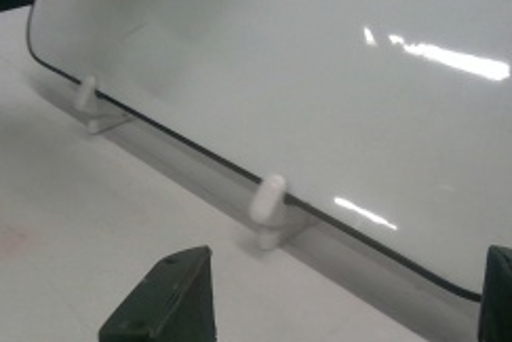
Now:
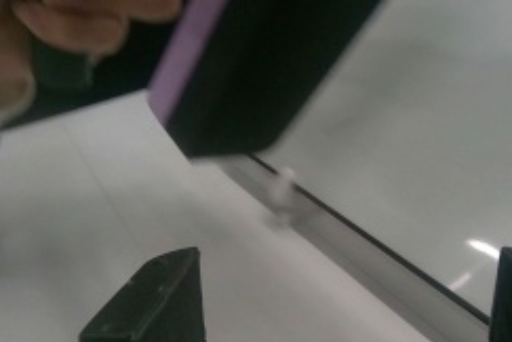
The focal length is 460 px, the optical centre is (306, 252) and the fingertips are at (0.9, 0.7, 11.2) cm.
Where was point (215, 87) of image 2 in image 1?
out of view
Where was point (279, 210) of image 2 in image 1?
[83, 116]
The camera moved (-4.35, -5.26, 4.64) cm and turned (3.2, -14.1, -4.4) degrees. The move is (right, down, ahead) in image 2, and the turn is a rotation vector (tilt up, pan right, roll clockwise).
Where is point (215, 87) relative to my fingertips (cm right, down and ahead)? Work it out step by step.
In image 1: out of view, so can't triangulate
Depth by eye ≈ 14.5 cm
Right of the camera = (x − centre x) × depth ÷ focal length = (215 − 306) × 14.5 ÷ 460 = -2.9 cm
Down from the camera = (y − centre y) × depth ÷ focal length = (87 − 252) × 14.5 ÷ 460 = -5.2 cm
Offset = (right, down, depth) − fingertips = (-2.9, -5.2, 14.5) − (0.9, 0.7, 11.2) = (-3.8, -5.9, 3.3) cm
Between the fingers? no
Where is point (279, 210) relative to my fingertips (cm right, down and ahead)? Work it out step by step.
In image 1: (83, 116)
Lens distortion: small
Corrected for the turn = (83, 116) rotated by (-3.2, 14.1, 4.4) degrees = (221, 142)
Shift in y = 142 − 210 = -68 px
Pixels from centre = 142 − 252 = -110 px
Depth = (focal length × move down − pixels from centre × move ahead) ÷ shift = (460 × (-5.26) − (-110) × 4.64) ÷ (-68) = (-2419.6 − (-510.4)) ÷ (-68) = -1909.2 ÷ (-68) = 28.1 cm
Right of the camera = (x − centre x) × depth ÷ focal length = (279 − 306) × 28.1 ÷ 460 = -1.6 cm
Down from the camera = (y − centre y) × depth ÷ focal length = (210 − 252) × 28.1 ÷ 460 = -2.6 cm
Offset = (right, down, depth) − fingertips = (-1.6, -2.6, 28.1) − (0.9, 0.7, 11.2) = (-2.5, -3.3, 16.9) cm
Between the fingers? no
